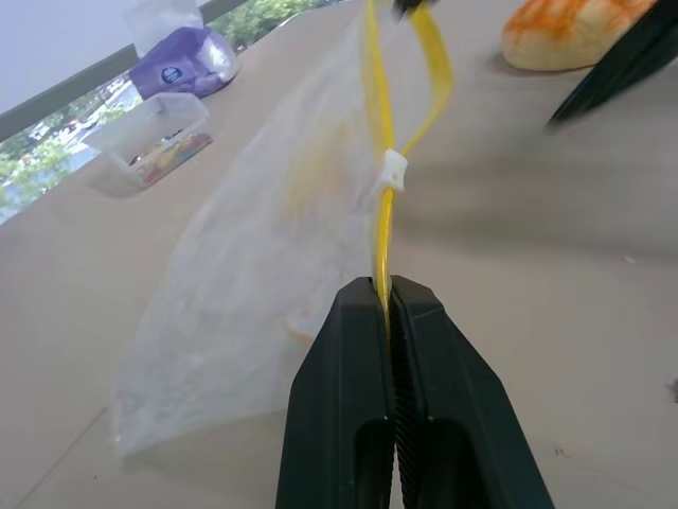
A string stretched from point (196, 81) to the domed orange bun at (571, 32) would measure 406 mm.
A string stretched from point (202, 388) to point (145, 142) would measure 340 mm.
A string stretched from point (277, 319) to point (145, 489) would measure 78 mm.
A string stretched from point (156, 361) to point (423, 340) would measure 156 mm.
